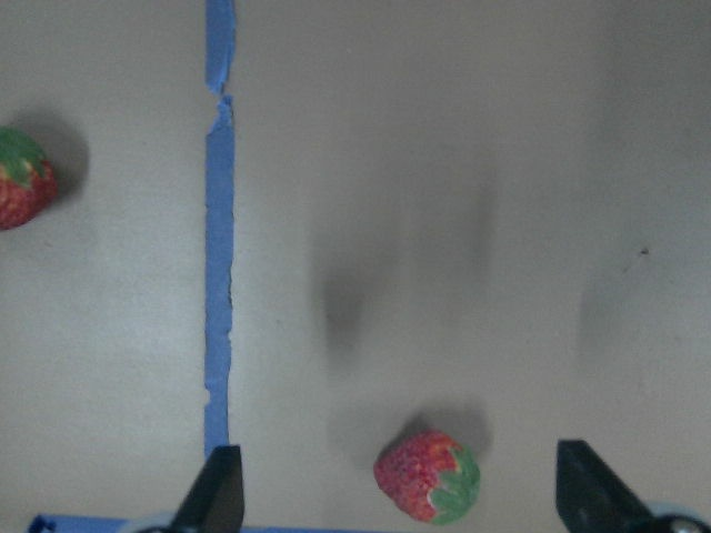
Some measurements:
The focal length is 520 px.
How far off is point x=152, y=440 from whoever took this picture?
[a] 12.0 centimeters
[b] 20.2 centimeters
b
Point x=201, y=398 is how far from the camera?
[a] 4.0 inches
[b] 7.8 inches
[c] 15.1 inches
b
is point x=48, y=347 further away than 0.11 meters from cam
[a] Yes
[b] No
a
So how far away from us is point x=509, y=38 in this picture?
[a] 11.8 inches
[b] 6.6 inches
b
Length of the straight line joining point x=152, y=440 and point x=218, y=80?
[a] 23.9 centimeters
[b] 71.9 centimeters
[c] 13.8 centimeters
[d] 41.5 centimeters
c
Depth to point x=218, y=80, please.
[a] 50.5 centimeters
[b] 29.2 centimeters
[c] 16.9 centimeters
c
